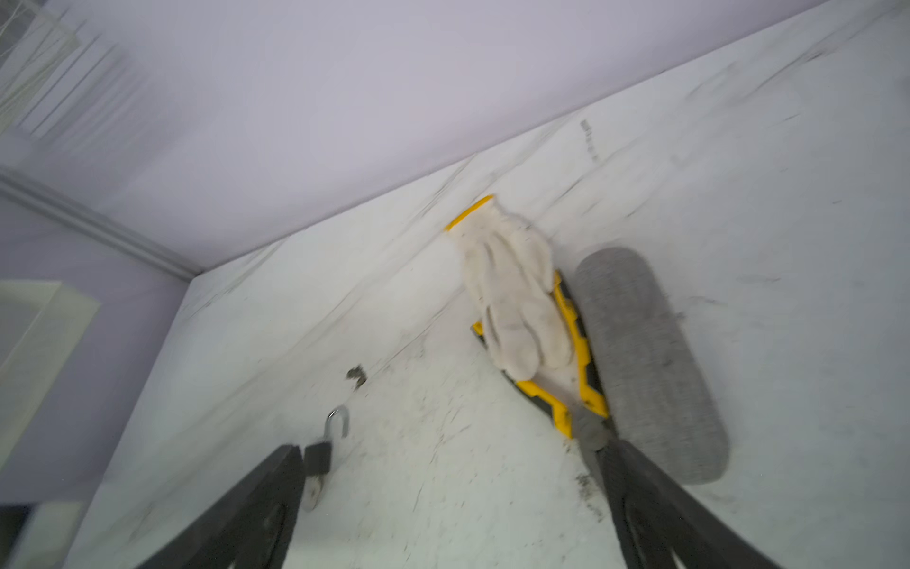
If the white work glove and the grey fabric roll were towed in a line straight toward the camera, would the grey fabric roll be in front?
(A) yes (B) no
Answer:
A
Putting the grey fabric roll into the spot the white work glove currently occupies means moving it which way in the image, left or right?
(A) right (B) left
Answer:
B
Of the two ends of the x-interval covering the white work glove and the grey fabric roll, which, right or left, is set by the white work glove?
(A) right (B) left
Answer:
B
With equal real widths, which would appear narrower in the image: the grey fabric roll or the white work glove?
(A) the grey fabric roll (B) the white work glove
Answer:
B
